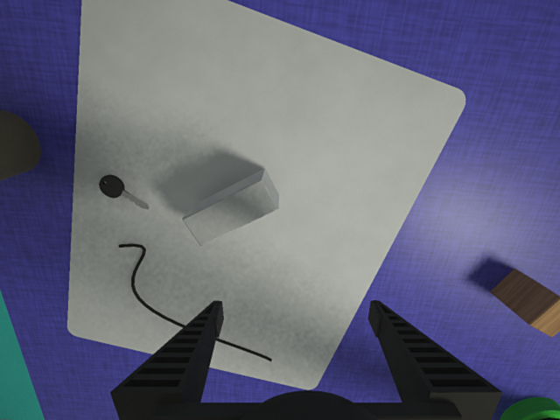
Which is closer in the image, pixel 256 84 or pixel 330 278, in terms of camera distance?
pixel 256 84

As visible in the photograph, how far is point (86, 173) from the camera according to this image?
0.872 ft

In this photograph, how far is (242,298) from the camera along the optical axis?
320 mm

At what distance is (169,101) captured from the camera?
9.51 inches

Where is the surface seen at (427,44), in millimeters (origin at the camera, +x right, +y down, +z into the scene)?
(132, -148, 226)

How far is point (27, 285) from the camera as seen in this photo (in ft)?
1.037

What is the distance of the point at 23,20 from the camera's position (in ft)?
0.727

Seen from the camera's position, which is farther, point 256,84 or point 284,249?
point 284,249

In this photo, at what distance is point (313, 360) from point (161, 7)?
1.425ft

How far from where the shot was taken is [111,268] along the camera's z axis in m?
0.305

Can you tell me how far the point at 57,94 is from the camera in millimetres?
241

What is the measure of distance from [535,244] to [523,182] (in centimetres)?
8.3

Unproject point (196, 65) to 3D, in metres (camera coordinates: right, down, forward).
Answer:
(-0.076, -0.133, 0.231)

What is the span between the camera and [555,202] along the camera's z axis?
27.6 centimetres

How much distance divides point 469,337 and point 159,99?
47.4 cm

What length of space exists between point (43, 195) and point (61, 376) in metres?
0.283

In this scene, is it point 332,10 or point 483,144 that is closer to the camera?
point 332,10
